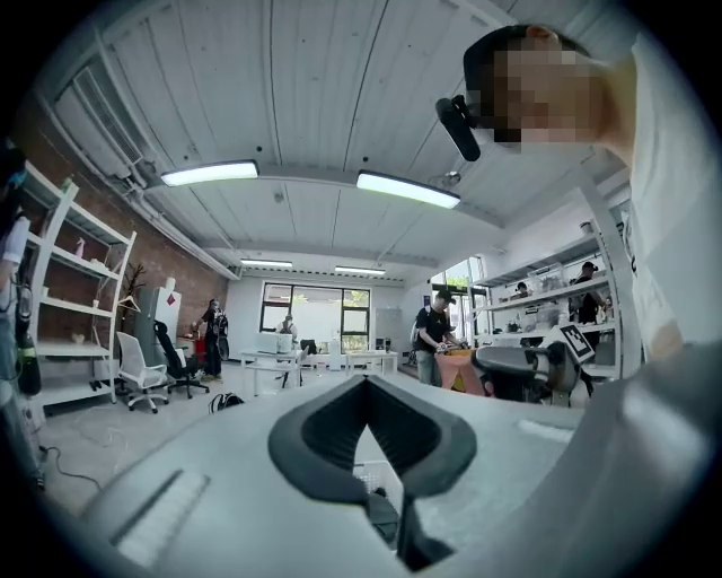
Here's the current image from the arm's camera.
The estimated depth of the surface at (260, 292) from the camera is 472.8 centimetres.
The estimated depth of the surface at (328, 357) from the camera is 479.6 centimetres.
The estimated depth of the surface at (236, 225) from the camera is 267.0 centimetres.
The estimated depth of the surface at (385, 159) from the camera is 160.9 centimetres.
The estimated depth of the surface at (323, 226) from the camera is 291.0 centimetres.
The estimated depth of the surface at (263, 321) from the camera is 467.2 centimetres.
